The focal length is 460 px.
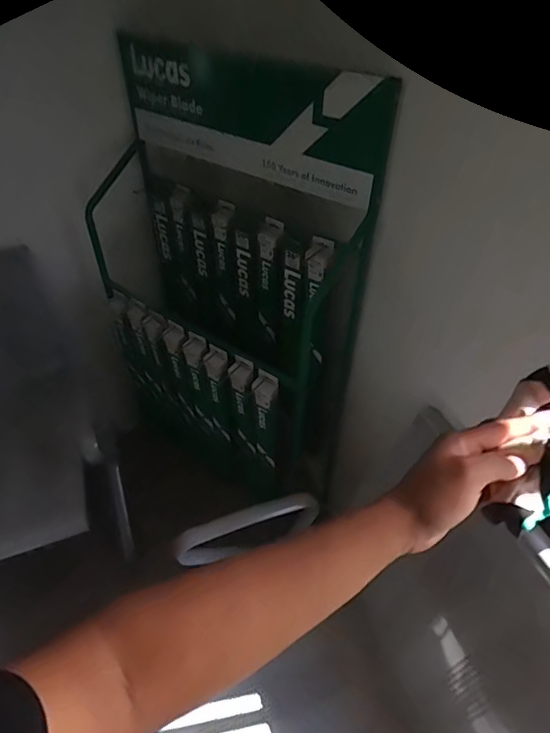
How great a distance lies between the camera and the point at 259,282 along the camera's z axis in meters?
1.148

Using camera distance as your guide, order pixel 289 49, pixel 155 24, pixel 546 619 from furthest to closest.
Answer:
pixel 155 24, pixel 289 49, pixel 546 619

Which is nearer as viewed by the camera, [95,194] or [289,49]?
[289,49]

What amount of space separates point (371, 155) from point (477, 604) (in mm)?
793

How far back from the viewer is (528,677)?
683mm

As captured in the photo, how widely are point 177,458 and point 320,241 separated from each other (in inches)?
30.40

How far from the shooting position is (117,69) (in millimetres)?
1019

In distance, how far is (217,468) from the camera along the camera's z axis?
132.9cm

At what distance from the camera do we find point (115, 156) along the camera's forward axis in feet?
3.698

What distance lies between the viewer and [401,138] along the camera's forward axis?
2.699ft

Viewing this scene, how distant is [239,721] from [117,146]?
1267mm

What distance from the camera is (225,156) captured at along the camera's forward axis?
1027mm

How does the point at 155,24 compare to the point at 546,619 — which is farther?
the point at 155,24

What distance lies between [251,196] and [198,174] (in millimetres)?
191

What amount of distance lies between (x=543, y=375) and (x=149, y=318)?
949mm

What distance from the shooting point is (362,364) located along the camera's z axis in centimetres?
115.9

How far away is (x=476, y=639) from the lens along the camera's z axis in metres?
0.749

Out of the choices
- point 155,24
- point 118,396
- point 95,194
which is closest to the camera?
point 155,24

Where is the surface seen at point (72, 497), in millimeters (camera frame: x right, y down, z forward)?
(-520, 338, 1195)

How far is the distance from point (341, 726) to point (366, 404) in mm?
671

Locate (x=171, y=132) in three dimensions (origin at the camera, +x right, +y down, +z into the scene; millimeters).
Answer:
(-244, -554, 1097)

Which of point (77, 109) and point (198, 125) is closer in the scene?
point (77, 109)

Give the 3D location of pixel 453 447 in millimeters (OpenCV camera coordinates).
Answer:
(150, 67, 389)
